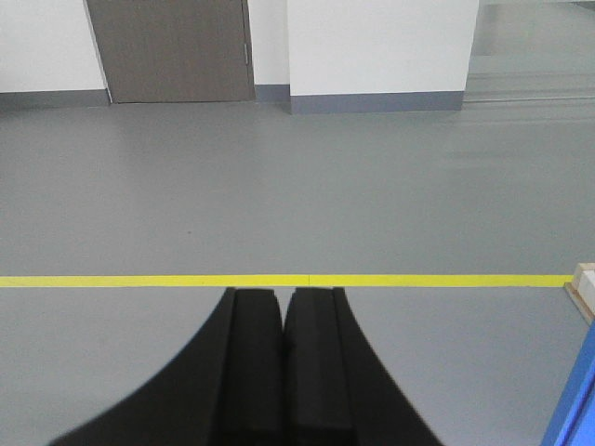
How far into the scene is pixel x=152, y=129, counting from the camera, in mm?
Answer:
~2584 mm
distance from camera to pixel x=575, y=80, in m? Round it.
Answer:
~2.60 m
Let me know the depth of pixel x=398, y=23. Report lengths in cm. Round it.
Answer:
~237 cm
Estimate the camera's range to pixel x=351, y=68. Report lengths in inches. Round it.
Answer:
~98 in
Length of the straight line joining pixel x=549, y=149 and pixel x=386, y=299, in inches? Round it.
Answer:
~51 in
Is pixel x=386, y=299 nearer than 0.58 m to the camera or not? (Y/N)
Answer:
N
